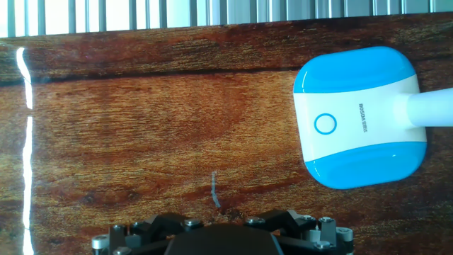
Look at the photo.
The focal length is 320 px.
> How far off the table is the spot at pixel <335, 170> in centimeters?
2.7
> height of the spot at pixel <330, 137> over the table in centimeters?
3.2
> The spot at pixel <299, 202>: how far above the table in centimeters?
0.0
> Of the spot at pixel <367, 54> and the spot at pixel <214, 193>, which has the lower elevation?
spot at pixel <214, 193>
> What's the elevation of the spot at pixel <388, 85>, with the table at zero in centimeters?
3.3
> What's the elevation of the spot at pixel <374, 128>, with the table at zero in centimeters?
3.5
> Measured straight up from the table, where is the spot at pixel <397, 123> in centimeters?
3.8
